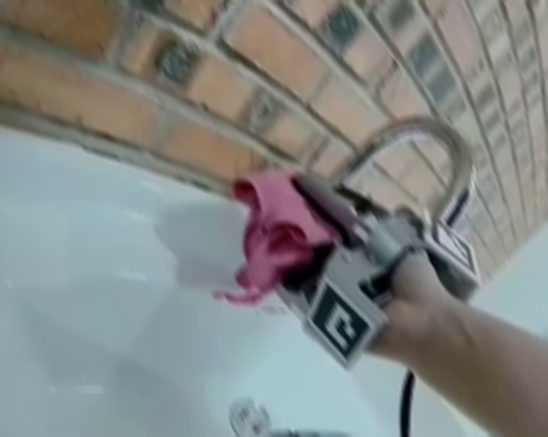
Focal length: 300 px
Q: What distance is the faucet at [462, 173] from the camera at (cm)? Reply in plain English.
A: The estimated depth of the faucet at [462, 173] from the camera is 23 cm.
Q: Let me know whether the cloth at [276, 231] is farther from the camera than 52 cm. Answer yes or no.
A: no
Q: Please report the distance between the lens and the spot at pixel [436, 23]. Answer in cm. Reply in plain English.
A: Looking through the camera, the spot at pixel [436, 23] is about 33 cm away.
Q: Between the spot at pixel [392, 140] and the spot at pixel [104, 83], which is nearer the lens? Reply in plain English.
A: The spot at pixel [104, 83] and the spot at pixel [392, 140] differ in depth, and the closer of them is the spot at pixel [104, 83].
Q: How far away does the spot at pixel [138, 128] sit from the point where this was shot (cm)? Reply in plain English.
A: The range from the camera to the spot at pixel [138, 128] is 29 cm.
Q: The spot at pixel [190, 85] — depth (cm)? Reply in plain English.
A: From where the picture was taken, the spot at pixel [190, 85] is about 28 cm away.
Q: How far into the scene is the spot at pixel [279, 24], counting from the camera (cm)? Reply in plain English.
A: The range from the camera to the spot at pixel [279, 24] is 28 cm.
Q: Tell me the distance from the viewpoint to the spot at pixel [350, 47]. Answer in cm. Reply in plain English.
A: From where the picture was taken, the spot at pixel [350, 47] is about 32 cm away.
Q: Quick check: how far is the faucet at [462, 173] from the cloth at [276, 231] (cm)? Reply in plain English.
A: The faucet at [462, 173] and the cloth at [276, 231] sit about 16 cm from each other.
